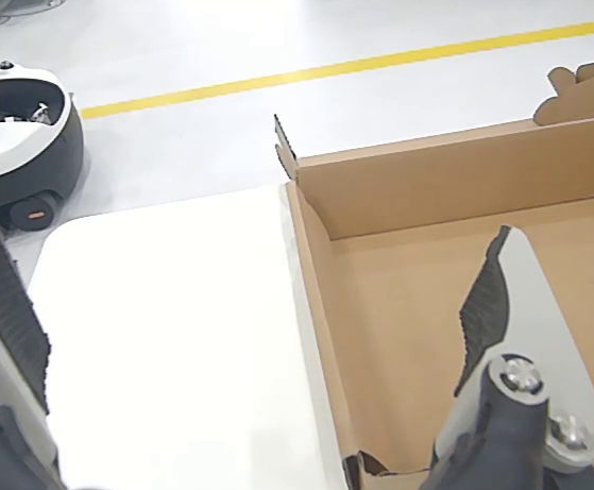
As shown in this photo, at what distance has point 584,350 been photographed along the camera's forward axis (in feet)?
1.10

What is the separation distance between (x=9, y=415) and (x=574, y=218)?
0.43m

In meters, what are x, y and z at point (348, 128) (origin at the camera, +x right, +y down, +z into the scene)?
(0.178, -0.410, 1.787)

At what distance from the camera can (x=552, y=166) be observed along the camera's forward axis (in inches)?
16.40

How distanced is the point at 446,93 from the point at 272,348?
5.623 feet

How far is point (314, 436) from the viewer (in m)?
0.33

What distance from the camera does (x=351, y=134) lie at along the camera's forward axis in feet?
5.78

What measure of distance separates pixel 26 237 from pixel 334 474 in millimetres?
1490

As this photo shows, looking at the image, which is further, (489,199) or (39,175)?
(39,175)

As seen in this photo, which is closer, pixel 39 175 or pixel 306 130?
pixel 39 175

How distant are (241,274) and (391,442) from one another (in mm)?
176

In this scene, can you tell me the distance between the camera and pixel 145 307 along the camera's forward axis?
39.9 cm

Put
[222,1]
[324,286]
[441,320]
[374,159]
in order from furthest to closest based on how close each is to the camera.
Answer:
1. [222,1]
2. [374,159]
3. [441,320]
4. [324,286]

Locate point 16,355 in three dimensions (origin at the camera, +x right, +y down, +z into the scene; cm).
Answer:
(-5.3, 2.1, 9.2)

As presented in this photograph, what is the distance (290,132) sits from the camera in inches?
71.04

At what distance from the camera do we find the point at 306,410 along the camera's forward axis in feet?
1.11

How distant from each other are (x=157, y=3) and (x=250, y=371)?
3.02m

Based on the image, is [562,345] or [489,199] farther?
[489,199]

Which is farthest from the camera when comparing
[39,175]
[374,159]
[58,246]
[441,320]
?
[39,175]

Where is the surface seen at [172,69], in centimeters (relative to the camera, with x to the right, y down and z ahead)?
(-56.8, -80.7, 223.8)

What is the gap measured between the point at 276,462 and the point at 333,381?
0.288 feet

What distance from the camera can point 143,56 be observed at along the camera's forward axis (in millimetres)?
2369

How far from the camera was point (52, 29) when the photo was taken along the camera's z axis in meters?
2.78
